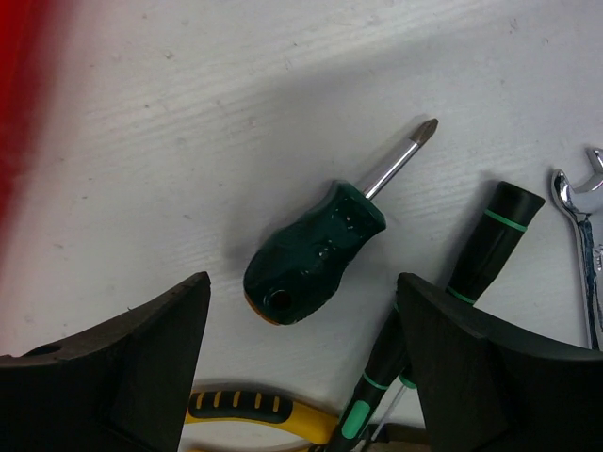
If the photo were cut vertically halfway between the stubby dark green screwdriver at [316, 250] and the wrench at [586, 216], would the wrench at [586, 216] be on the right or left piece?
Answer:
Right.
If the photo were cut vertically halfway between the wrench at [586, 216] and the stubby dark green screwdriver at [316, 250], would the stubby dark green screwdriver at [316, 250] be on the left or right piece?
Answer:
Left.
